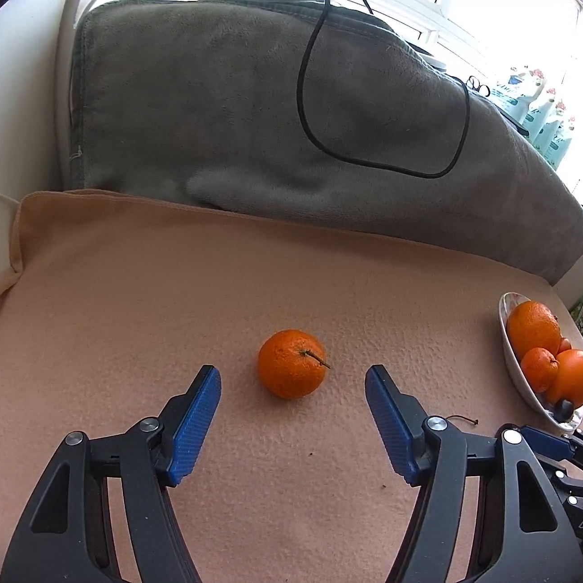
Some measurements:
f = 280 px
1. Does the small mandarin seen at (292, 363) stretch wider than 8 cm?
No.
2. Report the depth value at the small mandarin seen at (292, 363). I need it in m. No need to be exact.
Approximately 0.13 m.
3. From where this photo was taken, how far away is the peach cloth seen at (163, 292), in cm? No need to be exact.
Approximately 17 cm.
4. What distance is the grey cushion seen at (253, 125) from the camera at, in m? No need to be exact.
Approximately 0.18 m.
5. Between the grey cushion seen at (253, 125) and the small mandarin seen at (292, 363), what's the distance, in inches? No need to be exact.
Approximately 7 in.
